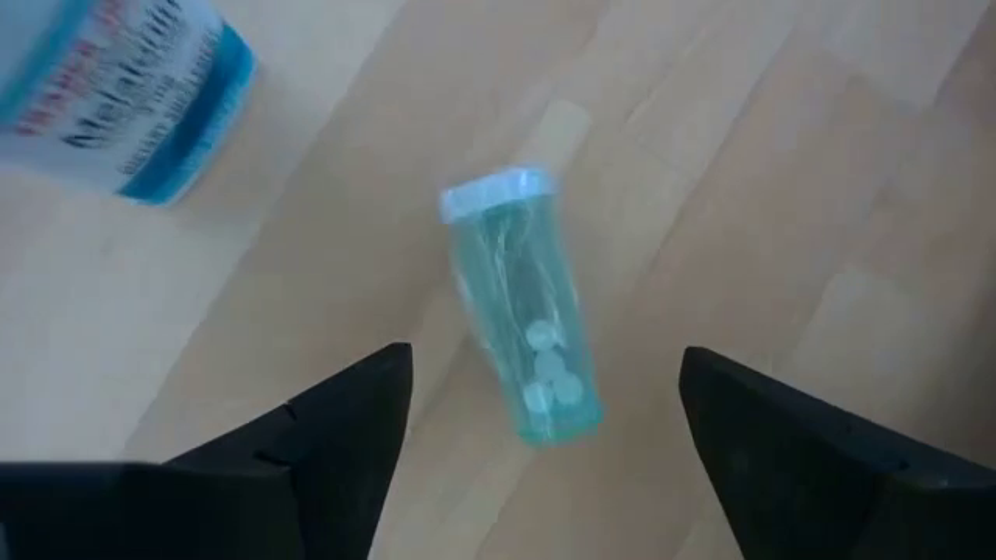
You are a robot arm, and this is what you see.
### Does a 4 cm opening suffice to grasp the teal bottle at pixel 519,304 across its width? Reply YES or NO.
YES.

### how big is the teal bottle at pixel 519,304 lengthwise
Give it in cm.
It's about 7.0 cm long.

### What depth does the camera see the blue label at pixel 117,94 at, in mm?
The camera is 89 mm from the blue label at pixel 117,94.

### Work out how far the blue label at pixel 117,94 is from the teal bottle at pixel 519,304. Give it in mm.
About 91 mm, straight-line.

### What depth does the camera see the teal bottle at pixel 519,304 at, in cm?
Roughly 12.7 cm.

